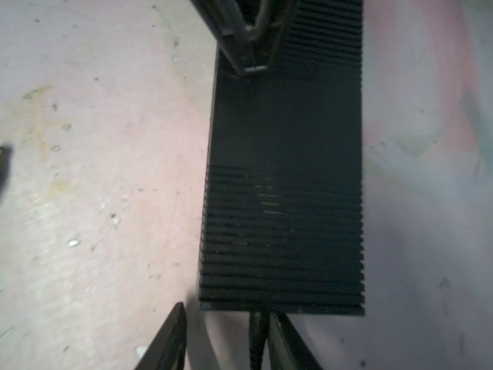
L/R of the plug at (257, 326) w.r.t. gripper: Right.
